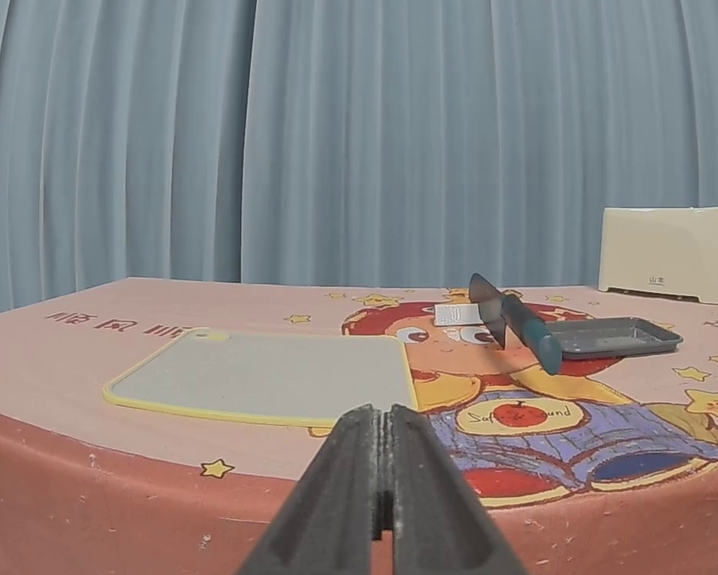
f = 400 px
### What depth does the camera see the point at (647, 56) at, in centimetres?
109.3 centimetres

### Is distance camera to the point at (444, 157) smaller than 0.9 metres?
nope

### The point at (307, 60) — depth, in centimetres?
114.5 centimetres

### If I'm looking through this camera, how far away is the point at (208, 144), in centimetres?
119.6 centimetres

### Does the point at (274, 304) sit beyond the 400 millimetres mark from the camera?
yep

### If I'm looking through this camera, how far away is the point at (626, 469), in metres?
0.212 metres

